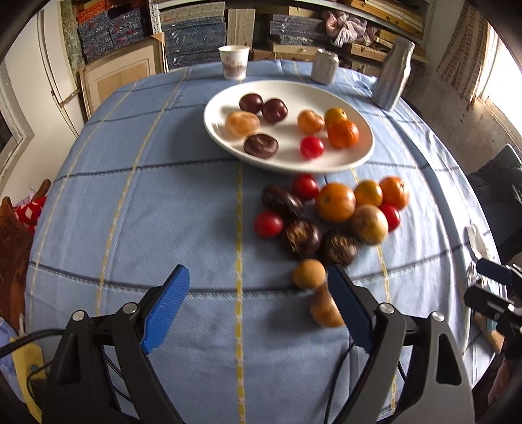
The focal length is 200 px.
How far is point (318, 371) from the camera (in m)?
0.135
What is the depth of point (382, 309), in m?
0.067
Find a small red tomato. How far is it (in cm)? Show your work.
Pixel: (269, 222)
Edges: (254, 224), (283, 224)
Size in pixels = 283 − 254 = 29 px
Actual size ≈ 2.7 cm
Depth = focal length × actual size ÷ size in pixels = 200 × 2.7 ÷ 29 = 18.6 cm
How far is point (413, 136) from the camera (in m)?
0.335
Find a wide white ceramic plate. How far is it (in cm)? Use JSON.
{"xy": [298, 96], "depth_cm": 33.2}
